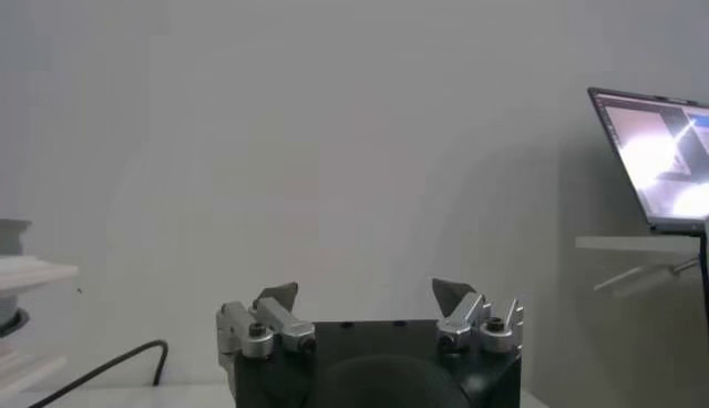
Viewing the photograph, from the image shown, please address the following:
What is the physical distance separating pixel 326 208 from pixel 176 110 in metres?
0.263

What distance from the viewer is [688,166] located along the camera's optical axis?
61.8 cm

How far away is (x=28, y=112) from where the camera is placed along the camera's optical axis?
19.14 inches

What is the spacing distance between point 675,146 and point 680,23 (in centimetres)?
32.4

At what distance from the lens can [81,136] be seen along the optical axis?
50.2cm

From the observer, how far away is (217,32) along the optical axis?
0.545 meters

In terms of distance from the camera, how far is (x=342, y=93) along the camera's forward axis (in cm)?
58.8

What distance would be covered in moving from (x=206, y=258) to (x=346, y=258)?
0.682 feet

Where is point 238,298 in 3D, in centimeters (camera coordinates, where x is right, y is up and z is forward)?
(-17.5, -13.0, 53.8)

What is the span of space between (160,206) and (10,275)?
0.339 metres

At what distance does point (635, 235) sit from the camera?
69.4 centimetres

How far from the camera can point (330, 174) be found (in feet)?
1.899

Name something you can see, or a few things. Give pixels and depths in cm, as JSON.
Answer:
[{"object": "laptop", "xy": [653, 155], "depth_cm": 60.5}]

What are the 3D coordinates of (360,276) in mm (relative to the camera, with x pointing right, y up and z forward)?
(6, -104, 579)

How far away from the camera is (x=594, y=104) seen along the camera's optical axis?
0.629 meters

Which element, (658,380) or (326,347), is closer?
(326,347)

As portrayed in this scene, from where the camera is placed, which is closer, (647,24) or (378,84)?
(378,84)
